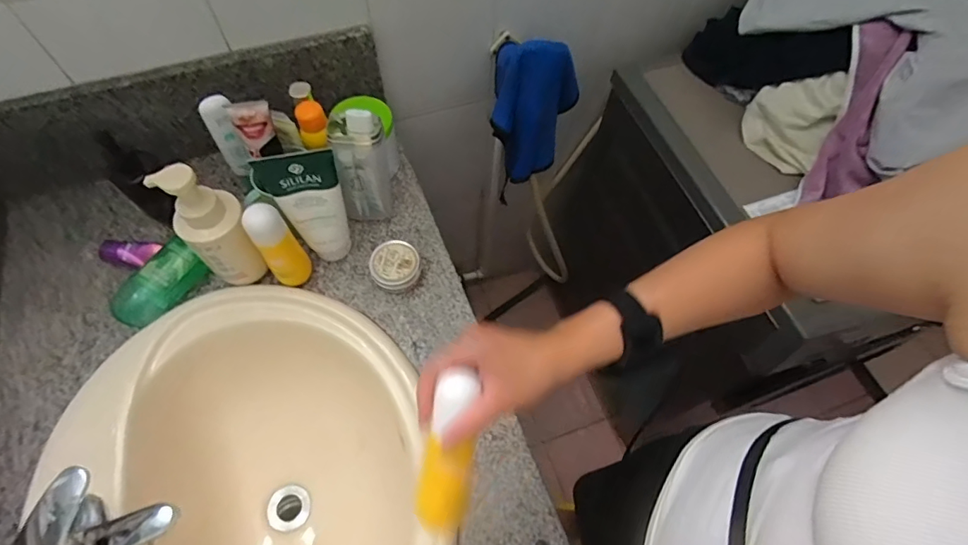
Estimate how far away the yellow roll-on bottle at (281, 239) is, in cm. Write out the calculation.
Endpoints: (250, 205), (304, 284)
Actual size ~ 12.3 cm
Size in the image = sqrt((304 - 250)**2 + (284 - 205)**2) = 96 px
Focal length ~ 490 px
Distance = focal length * actual size / size in the image = 490 * 12.3 / 96 = 62.8 cm
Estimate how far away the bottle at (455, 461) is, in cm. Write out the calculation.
Endpoints: (460, 366), (437, 533)
Actual size ~ 13.9 cm
Size in the image = sqrt((460 - 437)**2 + (533 - 366)**2) = 169 px
Distance = focal length * actual size / size in the image = 490 * 13.9 / 169 = 40.3 cm
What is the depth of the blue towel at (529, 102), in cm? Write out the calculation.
Endpoints: (535, 39), (525, 182)
Actual size ~ 24.5 cm
Size in the image = sqrt((535 - 525)**2 + (182 - 39)**2) = 143 px
Distance = focal length * actual size / size in the image = 490 * 24.5 / 143 = 84.0 cm
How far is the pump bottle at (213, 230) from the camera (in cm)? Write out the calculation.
Endpoints: (158, 170), (261, 278)
Actual size ~ 18.4 cm
Size in the image = sqrt((261 - 158)**2 + (278 - 170)**2) = 149 px
Distance = focal length * actual size / size in the image = 490 * 18.4 / 149 = 60.5 cm
